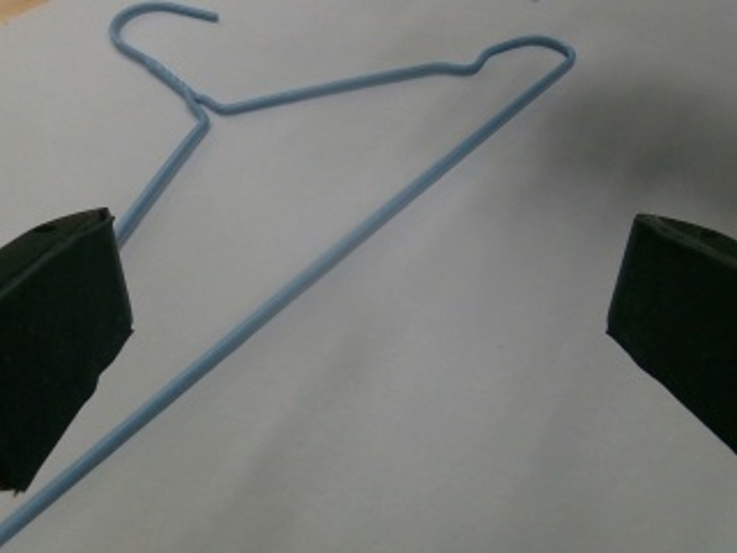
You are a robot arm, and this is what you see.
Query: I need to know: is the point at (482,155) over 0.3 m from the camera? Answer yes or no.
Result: no
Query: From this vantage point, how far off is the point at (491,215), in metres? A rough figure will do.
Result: ~0.24 m
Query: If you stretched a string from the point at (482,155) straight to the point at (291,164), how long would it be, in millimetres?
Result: ~98 mm
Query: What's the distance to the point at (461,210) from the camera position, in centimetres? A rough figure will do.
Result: ~24 cm
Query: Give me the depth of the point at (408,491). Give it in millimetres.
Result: ~173 mm
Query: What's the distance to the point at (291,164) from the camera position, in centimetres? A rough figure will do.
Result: ~24 cm
